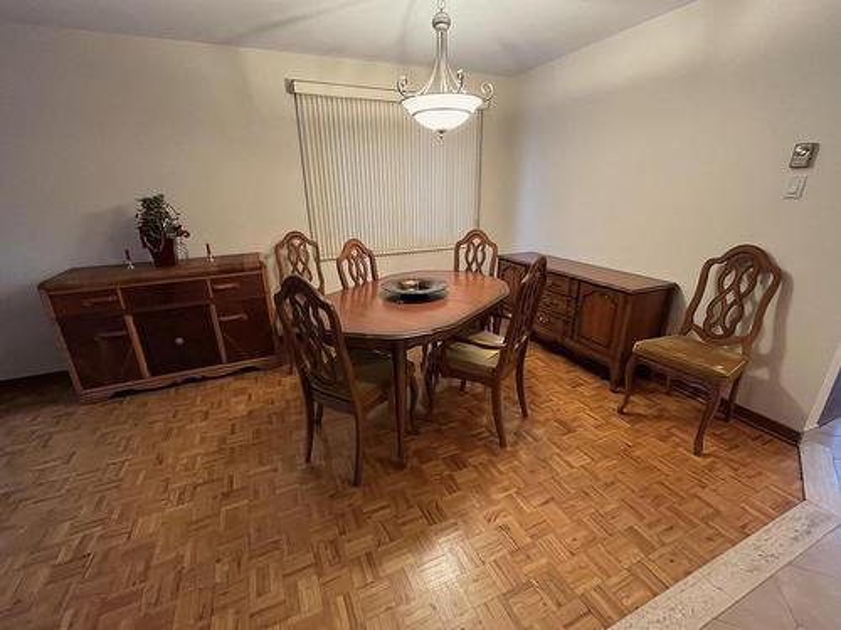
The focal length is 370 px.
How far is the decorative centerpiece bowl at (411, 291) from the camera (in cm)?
219.1
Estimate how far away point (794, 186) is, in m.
1.870
